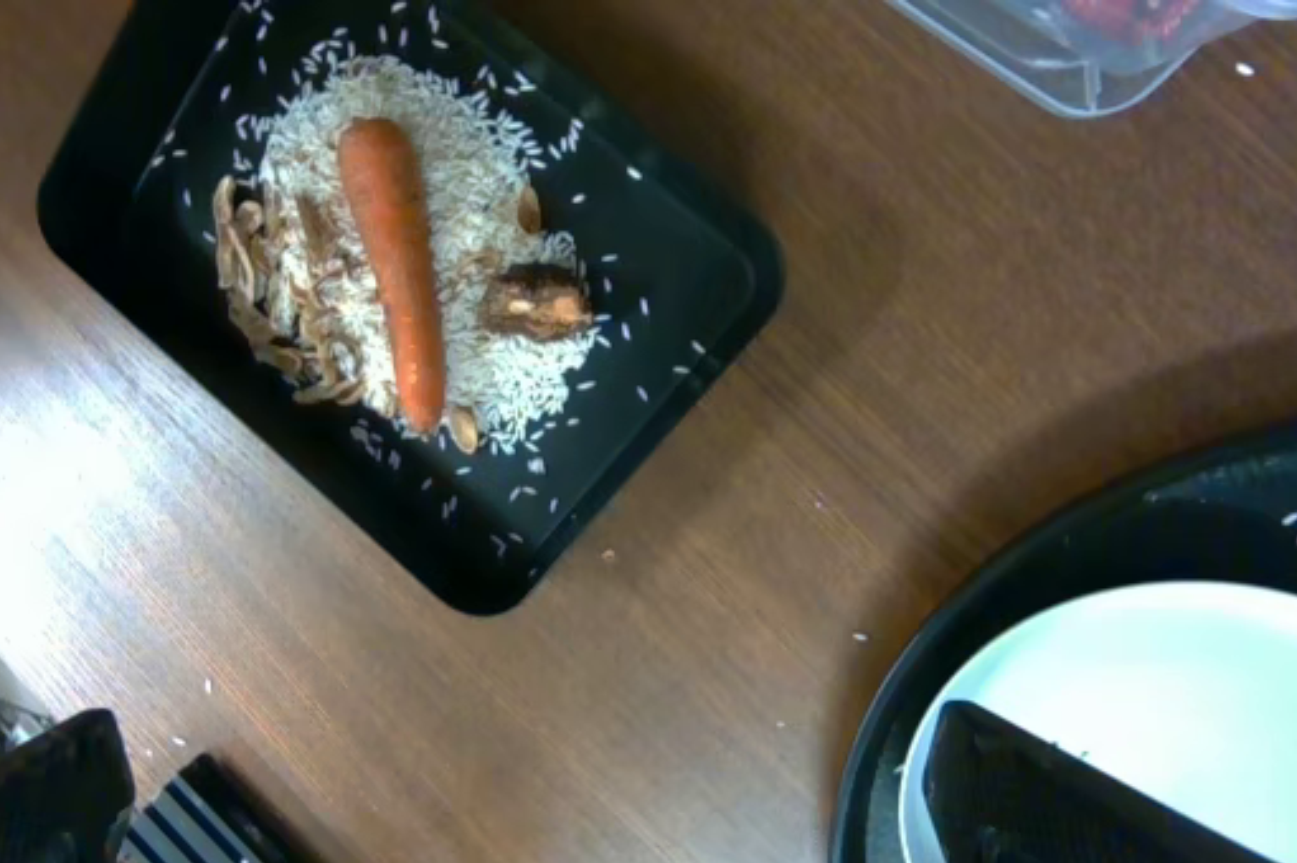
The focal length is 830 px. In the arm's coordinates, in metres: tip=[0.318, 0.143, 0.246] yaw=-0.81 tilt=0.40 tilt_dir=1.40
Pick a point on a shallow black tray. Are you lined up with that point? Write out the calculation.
Shallow black tray: pixel (699, 257)
Spot straight below the gripper: (685, 459)
Error right in the picture ≈ 0.004 m
Error up in the picture ≈ 0.081 m
Picture right, in the arm's axes = (cos(yaw), sin(yaw)) = (cos(-0.81), sin(-0.81)) = (0.689, -0.724)
Picture up, in the arm's axes = (-sin(yaw), cos(yaw)) = (0.724, 0.689)
Move = error right × picture right + error up × picture up = 0.004 × (0.689, -0.724) + 0.081 × (0.724, 0.689) = (0.061, 0.053) m
New position = tip + move = (0.318, 0.143) + (0.061, 0.053) = (0.379, 0.196) m
Distance to move = √(0.061² + 0.053²) = 0.081 m
Lined up (within 0.02 m)? 0.081 ≥ 0.02, so no
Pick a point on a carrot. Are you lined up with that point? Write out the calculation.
Carrot: pixel (376, 161)
Spot straight below the gripper: (685, 459)
Error right in the picture ≈ -0.119 m
Error up in the picture ≈ 0.116 m
Picture right, in the arm's axes = (cos(yaw), sin(yaw)) = (cos(-0.81), sin(-0.81)) = (0.689, -0.724)
Picture up, in the arm's axes = (-sin(yaw), cos(yaw)) = (0.724, 0.689)
Move = error right × picture right + error up × picture up = -0.119 × (0.689, -0.724) + 0.116 × (0.724, 0.689) = (0.002, 0.166) m
New position = tip + move = (0.318, 0.143) + (0.002, 0.166) = (0.320, 0.309) m
Distance to move = √(0.002² + 0.166²) = 0.166 m
Lined up (within 0.02 m)? 0.166 ≥ 0.02, so no
